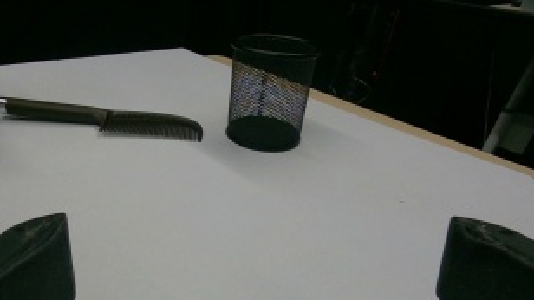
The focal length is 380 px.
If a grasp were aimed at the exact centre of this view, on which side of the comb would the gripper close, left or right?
right
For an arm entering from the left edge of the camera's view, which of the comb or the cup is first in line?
the comb
